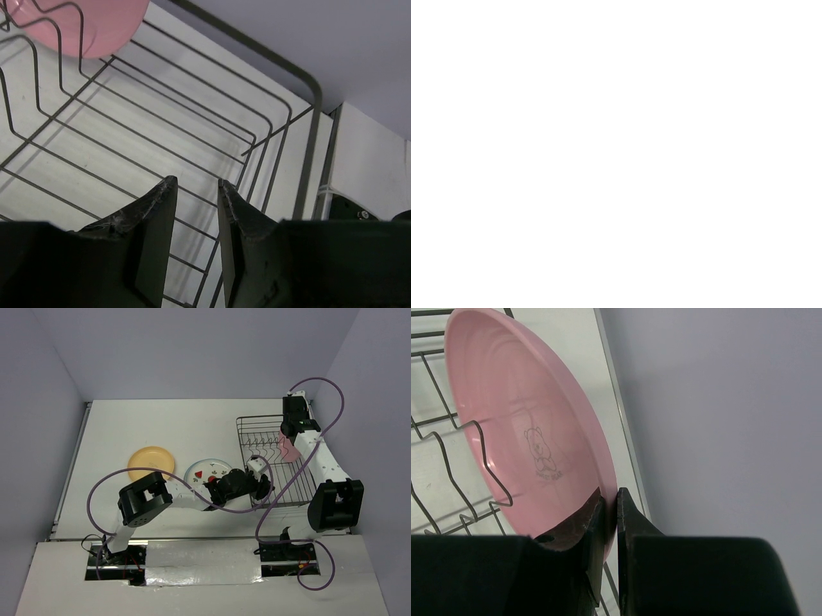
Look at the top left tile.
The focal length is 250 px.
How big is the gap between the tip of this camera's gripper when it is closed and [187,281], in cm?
12.0

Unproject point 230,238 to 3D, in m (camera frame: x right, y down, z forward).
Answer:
(0.007, 0.024, 0.073)

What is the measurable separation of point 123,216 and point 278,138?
28.9cm

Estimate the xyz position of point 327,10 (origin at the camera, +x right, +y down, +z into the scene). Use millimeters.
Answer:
(169, -201, 345)

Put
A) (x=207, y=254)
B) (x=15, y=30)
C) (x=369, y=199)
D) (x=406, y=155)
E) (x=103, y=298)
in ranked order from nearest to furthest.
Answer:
1. (x=103, y=298)
2. (x=207, y=254)
3. (x=15, y=30)
4. (x=369, y=199)
5. (x=406, y=155)

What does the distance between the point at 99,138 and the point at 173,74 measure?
5.30 inches

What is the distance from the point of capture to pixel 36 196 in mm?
216

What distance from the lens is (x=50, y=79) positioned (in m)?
0.271

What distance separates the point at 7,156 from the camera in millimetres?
222

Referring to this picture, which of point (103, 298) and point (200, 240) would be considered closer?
point (103, 298)

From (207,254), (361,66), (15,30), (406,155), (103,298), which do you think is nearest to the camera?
(103,298)

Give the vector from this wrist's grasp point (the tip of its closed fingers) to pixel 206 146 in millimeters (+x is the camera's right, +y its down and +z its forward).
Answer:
(7, -28, 148)

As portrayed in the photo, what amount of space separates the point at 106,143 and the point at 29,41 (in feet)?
0.490

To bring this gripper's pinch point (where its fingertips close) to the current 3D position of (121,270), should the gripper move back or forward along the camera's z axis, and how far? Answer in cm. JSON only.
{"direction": "back", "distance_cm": 9.0}

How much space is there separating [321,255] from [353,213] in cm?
33.7

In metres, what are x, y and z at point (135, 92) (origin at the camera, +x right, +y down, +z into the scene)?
(-0.083, -0.076, 0.300)

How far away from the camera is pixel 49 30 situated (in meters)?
0.254

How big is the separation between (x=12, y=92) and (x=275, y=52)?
0.361 meters

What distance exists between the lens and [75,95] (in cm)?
27.0

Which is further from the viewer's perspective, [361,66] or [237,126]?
[361,66]

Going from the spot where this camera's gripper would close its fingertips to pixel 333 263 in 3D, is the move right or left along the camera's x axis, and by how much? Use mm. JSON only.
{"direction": "right", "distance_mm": 22}

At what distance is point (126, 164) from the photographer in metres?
0.254

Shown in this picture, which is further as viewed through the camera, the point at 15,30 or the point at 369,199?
the point at 369,199

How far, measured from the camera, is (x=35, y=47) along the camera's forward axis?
28.4cm

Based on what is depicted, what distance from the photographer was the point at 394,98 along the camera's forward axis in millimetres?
393

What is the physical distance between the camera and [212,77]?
355 mm

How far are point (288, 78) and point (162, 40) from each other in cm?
21.2
